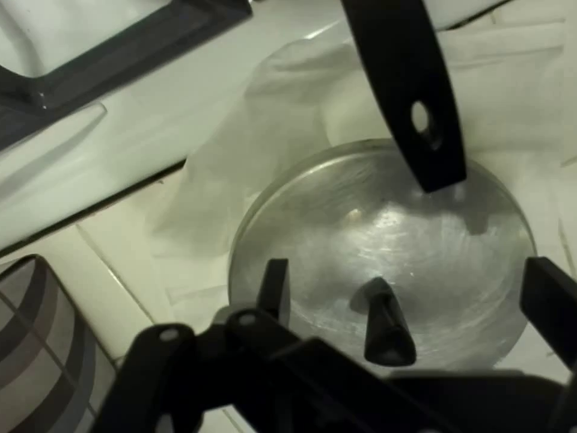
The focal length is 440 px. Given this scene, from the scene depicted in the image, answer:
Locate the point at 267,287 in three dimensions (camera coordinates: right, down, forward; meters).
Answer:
(-0.006, 0.021, 0.134)

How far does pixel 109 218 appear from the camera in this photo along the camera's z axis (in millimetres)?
236

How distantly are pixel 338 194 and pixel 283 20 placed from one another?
8.2cm

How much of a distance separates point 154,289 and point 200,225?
0.051 metres

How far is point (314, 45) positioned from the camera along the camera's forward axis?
197 mm

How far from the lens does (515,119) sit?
7.80 inches

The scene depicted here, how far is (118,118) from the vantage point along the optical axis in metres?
0.226

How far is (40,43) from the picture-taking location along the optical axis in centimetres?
23.7

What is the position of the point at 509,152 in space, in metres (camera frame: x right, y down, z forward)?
(0.106, -0.031, 0.204)

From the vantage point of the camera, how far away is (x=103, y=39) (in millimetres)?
230

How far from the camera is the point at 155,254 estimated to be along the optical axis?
0.790ft

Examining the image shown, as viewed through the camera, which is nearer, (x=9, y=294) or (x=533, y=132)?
(x=533, y=132)

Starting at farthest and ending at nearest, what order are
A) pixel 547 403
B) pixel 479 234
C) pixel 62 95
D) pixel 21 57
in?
pixel 21 57
pixel 62 95
pixel 479 234
pixel 547 403

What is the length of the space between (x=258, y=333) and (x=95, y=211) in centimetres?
16.3

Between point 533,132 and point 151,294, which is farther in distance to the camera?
point 151,294

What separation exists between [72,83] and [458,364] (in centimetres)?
23.7

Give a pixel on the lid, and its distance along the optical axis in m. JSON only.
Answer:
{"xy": [324, 240], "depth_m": 0.204}

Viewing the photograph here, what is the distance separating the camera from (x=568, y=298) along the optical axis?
12.3 cm
